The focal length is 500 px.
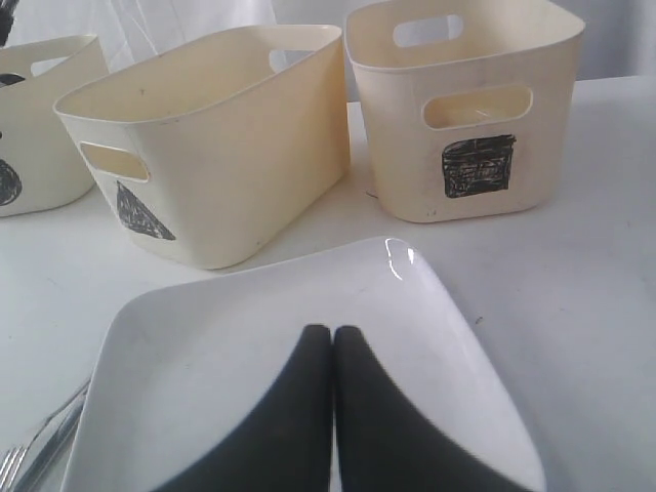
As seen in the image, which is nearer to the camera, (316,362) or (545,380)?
(316,362)

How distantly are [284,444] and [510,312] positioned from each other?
31.6 centimetres

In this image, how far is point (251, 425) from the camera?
0.076 m

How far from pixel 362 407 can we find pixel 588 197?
0.437 meters

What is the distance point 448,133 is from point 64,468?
1.104ft

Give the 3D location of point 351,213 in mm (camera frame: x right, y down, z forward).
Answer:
(24, -13, 494)

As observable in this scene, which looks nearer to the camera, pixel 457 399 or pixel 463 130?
pixel 457 399

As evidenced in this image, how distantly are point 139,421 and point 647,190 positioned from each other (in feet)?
1.458

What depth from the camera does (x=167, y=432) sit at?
1.042 feet

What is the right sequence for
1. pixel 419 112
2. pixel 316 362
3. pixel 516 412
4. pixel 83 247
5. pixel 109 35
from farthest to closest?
pixel 109 35
pixel 83 247
pixel 419 112
pixel 516 412
pixel 316 362

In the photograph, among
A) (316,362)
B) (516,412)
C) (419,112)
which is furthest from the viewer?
(419,112)

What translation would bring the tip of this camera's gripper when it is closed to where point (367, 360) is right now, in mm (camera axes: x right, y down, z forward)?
(6, -9, -25)

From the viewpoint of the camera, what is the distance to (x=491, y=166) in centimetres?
39.6

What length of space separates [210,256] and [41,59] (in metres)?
0.534

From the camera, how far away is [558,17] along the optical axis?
0.391 m

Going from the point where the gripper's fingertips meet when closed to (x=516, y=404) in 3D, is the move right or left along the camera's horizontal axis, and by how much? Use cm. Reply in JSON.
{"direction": "right", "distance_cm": 10.9}

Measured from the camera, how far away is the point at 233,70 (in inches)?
22.92

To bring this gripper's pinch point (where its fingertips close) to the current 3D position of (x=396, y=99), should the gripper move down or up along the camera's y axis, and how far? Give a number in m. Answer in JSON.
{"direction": "up", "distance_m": 0.125}

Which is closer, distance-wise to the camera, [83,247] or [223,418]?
[223,418]

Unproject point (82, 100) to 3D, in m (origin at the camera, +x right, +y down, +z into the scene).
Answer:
(-0.223, -0.115, 0.465)

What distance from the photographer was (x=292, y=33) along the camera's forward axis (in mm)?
543

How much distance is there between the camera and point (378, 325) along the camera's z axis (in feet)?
1.187

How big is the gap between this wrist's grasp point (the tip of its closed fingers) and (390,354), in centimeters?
22.9

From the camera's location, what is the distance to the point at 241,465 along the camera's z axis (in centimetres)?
6.4

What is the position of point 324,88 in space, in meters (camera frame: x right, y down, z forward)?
(-0.002, -0.126, 0.460)

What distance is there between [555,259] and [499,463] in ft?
0.588

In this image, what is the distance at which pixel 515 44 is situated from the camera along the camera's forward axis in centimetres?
49.0
